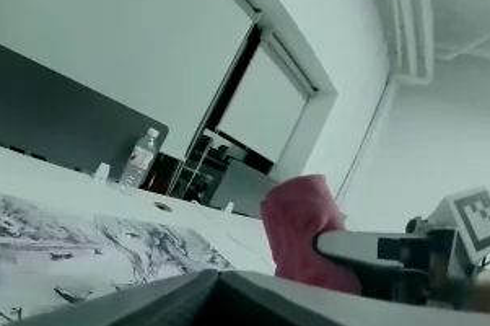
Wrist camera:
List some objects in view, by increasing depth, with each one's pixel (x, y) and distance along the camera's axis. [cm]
clear plastic water bottle: [144, 154], 74.2 cm
dark grey desk divider: [243, 186], 120.2 cm
white roller blind: [267, 103], 154.5 cm

